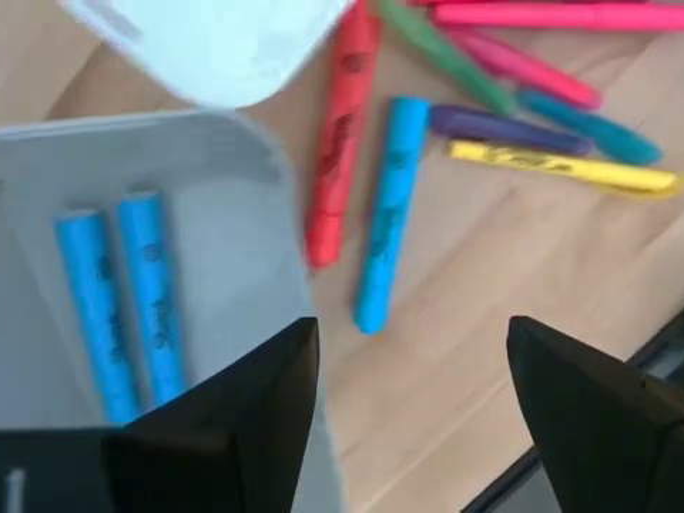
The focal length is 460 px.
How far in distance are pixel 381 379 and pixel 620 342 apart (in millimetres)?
158

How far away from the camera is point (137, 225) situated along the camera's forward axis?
0.210 metres

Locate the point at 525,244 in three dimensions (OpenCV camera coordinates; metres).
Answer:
(0.103, -0.007, 0.253)

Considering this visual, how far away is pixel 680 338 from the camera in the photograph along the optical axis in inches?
10.94

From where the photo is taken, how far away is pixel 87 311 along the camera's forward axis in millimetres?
221

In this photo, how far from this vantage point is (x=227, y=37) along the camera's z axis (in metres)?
0.143

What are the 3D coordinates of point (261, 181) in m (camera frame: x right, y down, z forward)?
(-0.038, -0.036, 0.225)

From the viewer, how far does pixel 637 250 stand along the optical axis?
0.262m

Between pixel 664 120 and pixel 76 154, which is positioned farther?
pixel 664 120

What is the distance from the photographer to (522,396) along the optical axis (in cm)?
9.7

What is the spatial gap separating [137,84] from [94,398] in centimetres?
16.3

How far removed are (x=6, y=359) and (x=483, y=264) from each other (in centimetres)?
22.7

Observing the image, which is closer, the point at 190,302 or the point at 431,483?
the point at 190,302

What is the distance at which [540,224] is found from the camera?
24.9 centimetres

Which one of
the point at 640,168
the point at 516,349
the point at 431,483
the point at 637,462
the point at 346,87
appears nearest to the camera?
the point at 637,462

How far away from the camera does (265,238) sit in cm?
23.4

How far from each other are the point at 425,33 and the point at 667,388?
17.2cm
